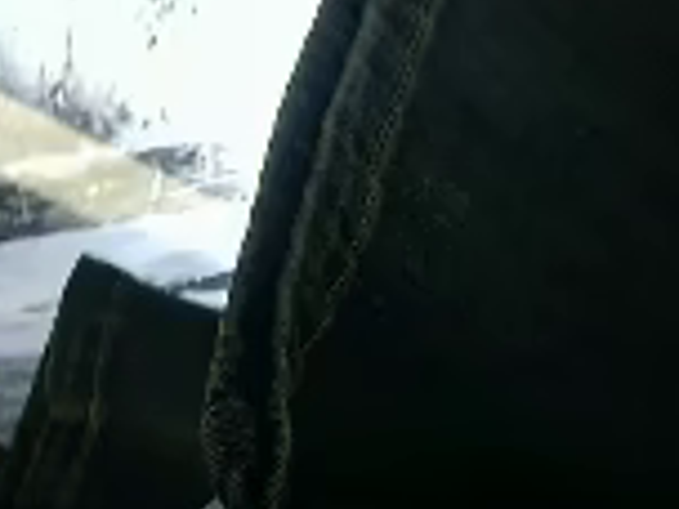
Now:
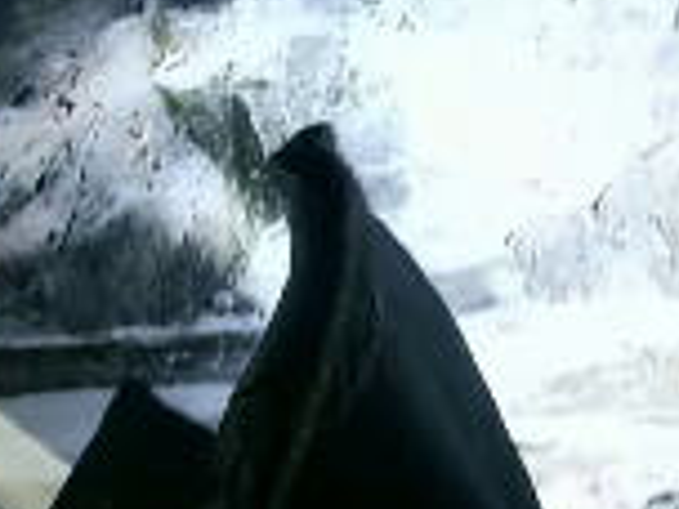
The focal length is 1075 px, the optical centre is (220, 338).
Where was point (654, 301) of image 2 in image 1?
out of view
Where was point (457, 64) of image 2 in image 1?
out of view
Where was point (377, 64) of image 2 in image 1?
out of view
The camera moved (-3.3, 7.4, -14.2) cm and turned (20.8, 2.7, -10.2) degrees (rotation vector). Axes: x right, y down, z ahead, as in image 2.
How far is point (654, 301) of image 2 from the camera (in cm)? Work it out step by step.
In image 1: out of view, so can't triangulate
Depth ≈ 46.7 cm
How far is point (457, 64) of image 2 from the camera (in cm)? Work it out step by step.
In image 1: out of view, so can't triangulate
Depth ≈ 48.3 cm
